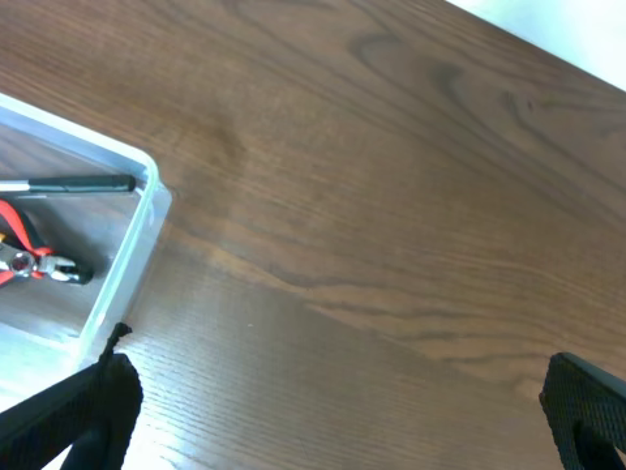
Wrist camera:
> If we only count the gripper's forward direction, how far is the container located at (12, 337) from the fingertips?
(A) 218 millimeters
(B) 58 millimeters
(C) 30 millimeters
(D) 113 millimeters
(A)
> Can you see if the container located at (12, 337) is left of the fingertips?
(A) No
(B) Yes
(B)
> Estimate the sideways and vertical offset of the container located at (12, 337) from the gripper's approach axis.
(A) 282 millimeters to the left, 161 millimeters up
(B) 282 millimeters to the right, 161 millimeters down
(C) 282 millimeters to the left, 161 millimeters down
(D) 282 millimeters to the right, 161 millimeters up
(C)
